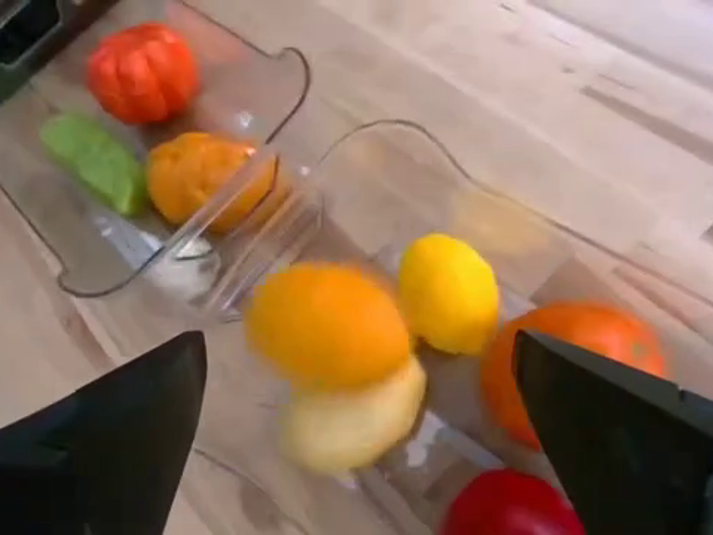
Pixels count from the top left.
> Along the gripper's pointing direction, would the blurred orange-yellow fruit near (331, 326) lie beyond a 4 centimeters advance? Answer yes or no.
yes
> Is the arm lined up on the blurred orange-yellow fruit near (331, 326), give or take 4.6 centimeters? Answer yes or no.
yes
